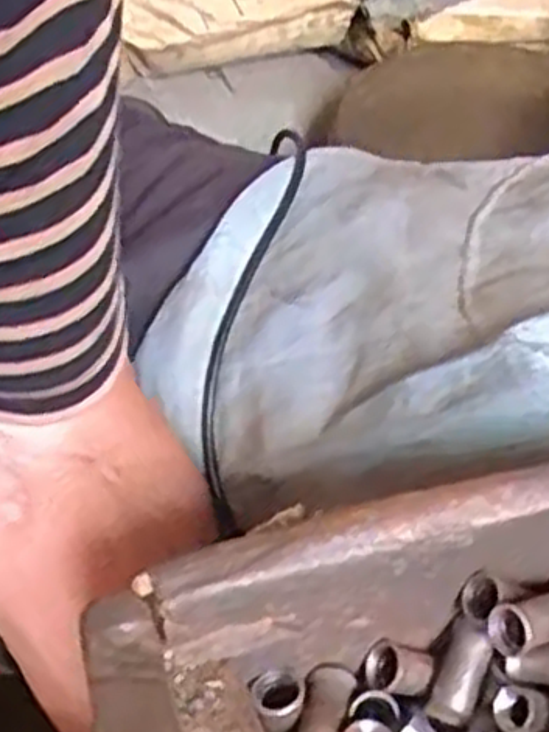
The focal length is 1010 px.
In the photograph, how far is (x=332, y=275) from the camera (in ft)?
1.140

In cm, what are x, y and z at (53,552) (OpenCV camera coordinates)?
(-6.7, 5.7, 31.6)

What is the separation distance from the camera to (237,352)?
0.355 m

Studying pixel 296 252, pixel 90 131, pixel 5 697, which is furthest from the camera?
pixel 5 697

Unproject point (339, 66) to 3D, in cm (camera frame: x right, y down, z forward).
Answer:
(6.8, -31.1, 104.1)

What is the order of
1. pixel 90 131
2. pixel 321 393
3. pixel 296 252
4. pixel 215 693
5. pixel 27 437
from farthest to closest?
pixel 296 252 → pixel 321 393 → pixel 27 437 → pixel 90 131 → pixel 215 693

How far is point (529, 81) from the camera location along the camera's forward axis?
3.046ft

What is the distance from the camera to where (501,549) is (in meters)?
0.226

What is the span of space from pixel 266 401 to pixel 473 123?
24.97 inches

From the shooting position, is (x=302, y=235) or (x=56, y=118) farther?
(x=302, y=235)

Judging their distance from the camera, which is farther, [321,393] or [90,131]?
[321,393]

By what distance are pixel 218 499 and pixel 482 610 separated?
0.469 ft

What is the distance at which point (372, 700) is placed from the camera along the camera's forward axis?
22.4cm

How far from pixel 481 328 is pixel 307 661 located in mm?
121

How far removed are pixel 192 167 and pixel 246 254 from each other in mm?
80

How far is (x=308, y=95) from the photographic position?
1.035 metres

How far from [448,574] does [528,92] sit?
2.583ft

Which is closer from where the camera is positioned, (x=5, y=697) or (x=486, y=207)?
(x=486, y=207)

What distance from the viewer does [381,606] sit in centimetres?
22.4

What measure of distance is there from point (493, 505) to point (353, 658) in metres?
0.048

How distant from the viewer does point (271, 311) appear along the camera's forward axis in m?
0.354

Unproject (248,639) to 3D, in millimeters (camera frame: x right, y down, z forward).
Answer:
(-6, 60, 223)

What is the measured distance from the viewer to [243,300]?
1.195 feet
